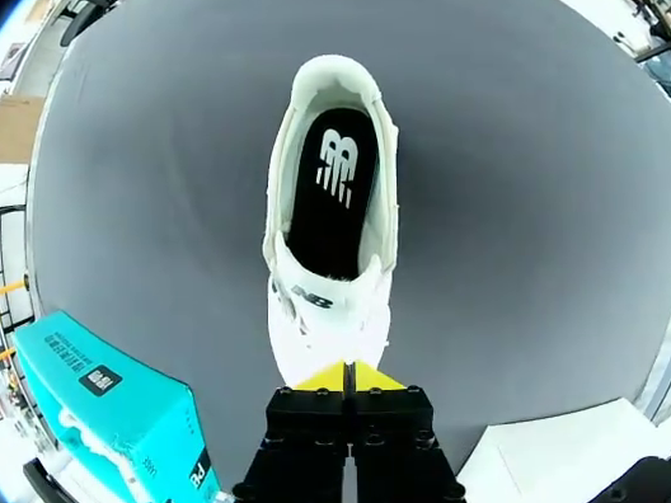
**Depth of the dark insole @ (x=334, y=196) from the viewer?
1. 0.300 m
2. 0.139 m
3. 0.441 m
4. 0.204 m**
4.

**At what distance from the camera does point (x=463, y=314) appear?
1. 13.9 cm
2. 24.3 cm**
2.

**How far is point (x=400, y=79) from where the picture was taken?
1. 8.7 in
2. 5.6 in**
1.

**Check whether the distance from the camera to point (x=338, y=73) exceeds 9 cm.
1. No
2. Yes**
2.

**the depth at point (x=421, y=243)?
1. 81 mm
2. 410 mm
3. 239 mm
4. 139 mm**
3.

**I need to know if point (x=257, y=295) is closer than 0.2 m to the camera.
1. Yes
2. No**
2.

